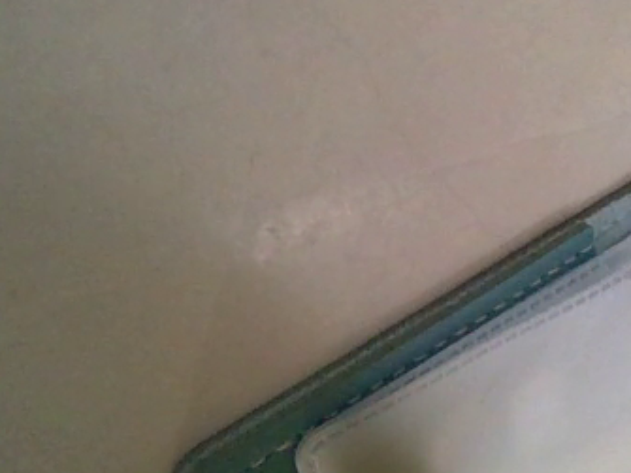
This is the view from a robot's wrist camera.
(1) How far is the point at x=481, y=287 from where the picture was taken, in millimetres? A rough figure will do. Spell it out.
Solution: Eighty-four millimetres
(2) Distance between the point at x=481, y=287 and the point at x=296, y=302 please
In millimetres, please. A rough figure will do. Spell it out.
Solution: Twenty-three millimetres
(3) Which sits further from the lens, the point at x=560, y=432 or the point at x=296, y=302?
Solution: The point at x=560, y=432
